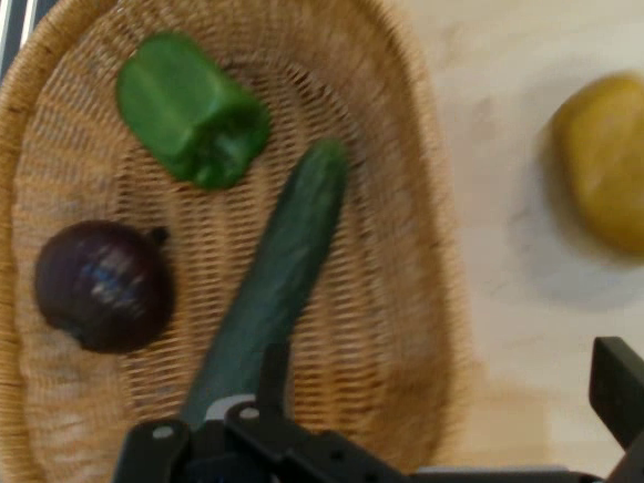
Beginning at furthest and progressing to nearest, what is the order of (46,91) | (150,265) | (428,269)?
(46,91) → (150,265) → (428,269)

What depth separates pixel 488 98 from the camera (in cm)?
38.4

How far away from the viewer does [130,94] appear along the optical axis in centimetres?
37.4

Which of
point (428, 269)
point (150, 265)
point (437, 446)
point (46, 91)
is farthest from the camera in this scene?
point (46, 91)

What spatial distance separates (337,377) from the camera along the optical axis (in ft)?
1.25

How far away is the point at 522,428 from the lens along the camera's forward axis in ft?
1.15

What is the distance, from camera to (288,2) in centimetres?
39.0

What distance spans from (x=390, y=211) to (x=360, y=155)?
0.127ft

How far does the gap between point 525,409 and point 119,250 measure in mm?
231

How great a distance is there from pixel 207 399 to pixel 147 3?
0.24 metres

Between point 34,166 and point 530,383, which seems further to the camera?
point 34,166

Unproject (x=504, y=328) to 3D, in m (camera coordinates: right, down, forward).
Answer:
(0.098, 0.047, 0.362)

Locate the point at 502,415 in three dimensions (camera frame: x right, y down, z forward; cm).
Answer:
(9.5, 9.2, 35.5)

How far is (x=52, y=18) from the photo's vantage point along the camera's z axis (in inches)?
15.11

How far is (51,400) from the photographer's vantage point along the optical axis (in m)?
0.40

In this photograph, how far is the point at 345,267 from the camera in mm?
389

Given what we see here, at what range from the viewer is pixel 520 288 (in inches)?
14.30

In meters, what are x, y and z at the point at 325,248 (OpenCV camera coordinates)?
(0.002, 0.004, 0.364)

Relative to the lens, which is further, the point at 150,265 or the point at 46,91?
the point at 46,91

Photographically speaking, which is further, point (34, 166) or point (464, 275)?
point (34, 166)

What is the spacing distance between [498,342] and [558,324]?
0.03 metres

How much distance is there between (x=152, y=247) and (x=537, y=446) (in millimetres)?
233
